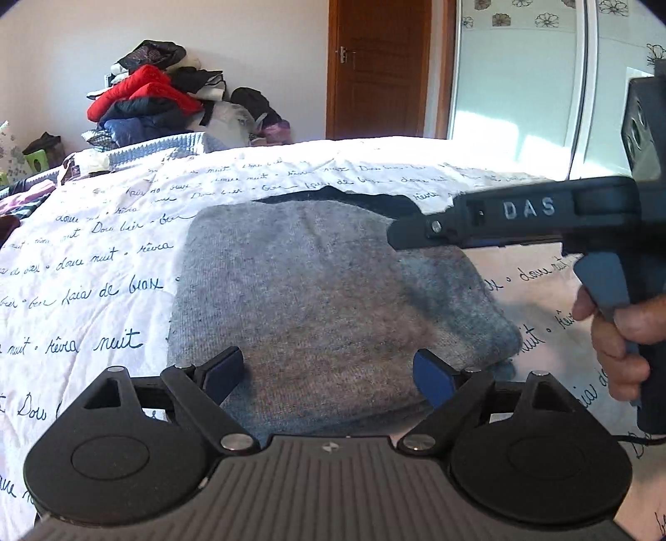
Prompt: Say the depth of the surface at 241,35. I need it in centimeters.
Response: 170.1cm

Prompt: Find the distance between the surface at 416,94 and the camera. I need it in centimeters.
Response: 227.5cm

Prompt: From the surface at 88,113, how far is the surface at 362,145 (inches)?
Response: 73.1in

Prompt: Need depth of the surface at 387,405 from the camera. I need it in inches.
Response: 5.0in

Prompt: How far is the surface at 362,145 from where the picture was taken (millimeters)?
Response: 619mm

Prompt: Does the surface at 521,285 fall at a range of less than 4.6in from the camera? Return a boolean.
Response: False

